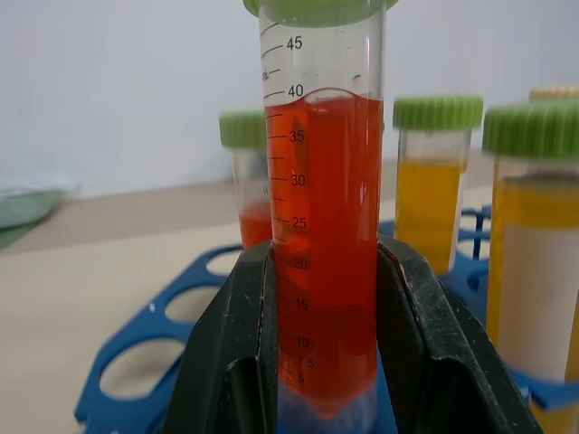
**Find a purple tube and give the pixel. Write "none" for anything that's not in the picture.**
none

**Depth of the spot at x=293, y=16 from the viewer? [cm] Answer in a sentence.**
From the lens, the spot at x=293, y=16 is about 6.8 centimeters away.

**From where this photo was taken, how far away is the red tube seen at x=322, y=226? [cm] Answer in a sentence. Write "none" for anything that's not in the picture.**
The red tube seen at x=322, y=226 sits 7.4 centimeters from the camera.

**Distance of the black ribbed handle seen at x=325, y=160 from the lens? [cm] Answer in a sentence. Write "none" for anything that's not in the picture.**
none

